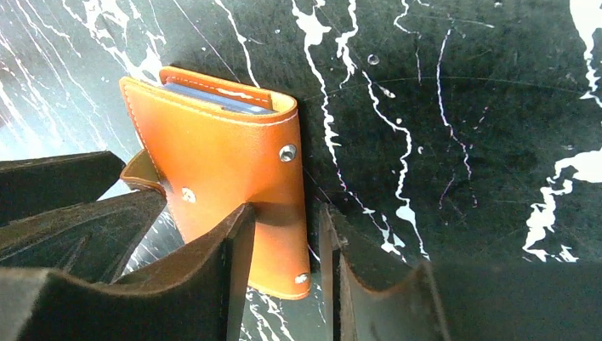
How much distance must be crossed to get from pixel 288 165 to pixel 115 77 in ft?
0.371

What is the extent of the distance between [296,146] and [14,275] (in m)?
0.102

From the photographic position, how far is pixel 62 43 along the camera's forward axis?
195mm

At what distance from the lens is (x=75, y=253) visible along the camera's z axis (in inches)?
5.40

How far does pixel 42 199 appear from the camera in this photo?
6.60 inches

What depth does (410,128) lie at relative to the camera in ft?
0.355

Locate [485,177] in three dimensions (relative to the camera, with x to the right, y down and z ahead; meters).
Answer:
(0.052, 0.002, 0.104)

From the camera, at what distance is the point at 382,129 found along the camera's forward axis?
0.374 ft

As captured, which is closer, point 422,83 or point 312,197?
point 422,83

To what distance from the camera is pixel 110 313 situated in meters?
0.046

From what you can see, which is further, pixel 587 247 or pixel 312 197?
pixel 312 197

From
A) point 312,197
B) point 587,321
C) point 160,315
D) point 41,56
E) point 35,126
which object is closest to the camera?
point 587,321

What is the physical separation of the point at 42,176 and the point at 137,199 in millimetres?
48

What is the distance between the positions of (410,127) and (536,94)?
0.033 meters

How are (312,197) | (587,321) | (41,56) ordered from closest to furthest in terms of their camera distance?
(587,321), (312,197), (41,56)

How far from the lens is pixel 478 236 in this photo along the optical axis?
0.117 metres

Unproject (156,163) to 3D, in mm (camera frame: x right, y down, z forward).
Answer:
(-65, -3, 168)

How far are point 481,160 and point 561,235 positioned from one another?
30mm

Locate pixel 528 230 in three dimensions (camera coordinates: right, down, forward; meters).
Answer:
(0.066, 0.018, 0.106)

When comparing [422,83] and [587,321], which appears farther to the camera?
[422,83]

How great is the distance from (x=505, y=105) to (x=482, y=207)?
0.034m

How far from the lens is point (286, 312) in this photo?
0.234m

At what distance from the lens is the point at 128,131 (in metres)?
0.210
